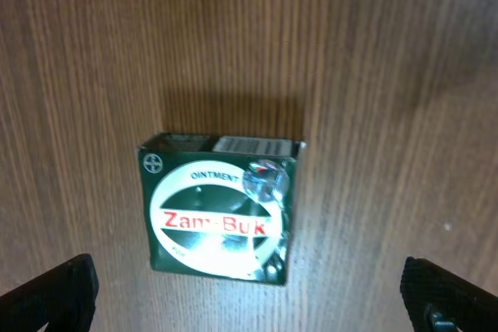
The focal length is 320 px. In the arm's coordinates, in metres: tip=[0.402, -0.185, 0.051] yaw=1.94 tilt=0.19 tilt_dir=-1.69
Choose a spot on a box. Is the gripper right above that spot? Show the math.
Box: pixel (219, 179)
Going straight down, the gripper lands at: (272, 211)
Offset right in the image: about -0.021 m
Offset up in the image: about 0.012 m
Image right, in the arm's axes = (cos(yaw), sin(yaw)) = (cos(1.94), sin(1.94)) = (-0.361, 0.933)
Image up, in the arm's axes = (-sin(yaw), cos(yaw)) = (-0.933, -0.361)
Move = offset right * image right + offset up * image up = -0.021 * (-0.361, 0.933) + 0.012 * (-0.933, -0.361) = (-0.004, -0.024) m
New position = tip + move = (0.402, -0.185) + (-0.004, -0.024) = (0.398, -0.209) m
Length of the move = sqrt((-0.004)^2 + (-0.024)^2) = 0.024 m
Lined up (within 0.02 m)? 0.024 >= 0.02, so no
